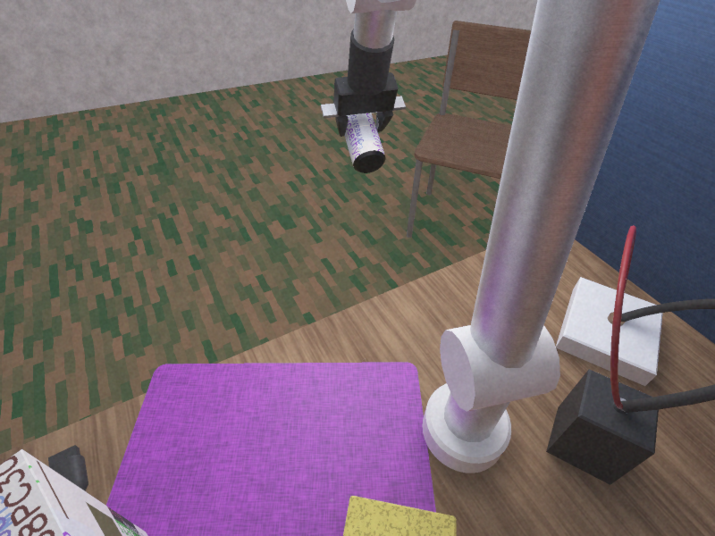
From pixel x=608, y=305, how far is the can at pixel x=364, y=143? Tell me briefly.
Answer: Best guess: 0.407 m.
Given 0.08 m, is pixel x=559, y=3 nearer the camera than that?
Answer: no
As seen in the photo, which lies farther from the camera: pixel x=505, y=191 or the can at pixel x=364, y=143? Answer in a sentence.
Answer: I'd go with the can at pixel x=364, y=143.
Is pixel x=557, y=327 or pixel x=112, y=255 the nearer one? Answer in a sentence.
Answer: I'd say pixel x=557, y=327.
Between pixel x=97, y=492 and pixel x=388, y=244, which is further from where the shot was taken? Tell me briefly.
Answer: Pixel x=388, y=244, I'd say.
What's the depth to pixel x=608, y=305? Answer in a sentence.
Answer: The camera is 0.531 m from pixel x=608, y=305.
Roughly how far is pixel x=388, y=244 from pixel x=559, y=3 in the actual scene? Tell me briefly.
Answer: Straight line: 1.837 m.
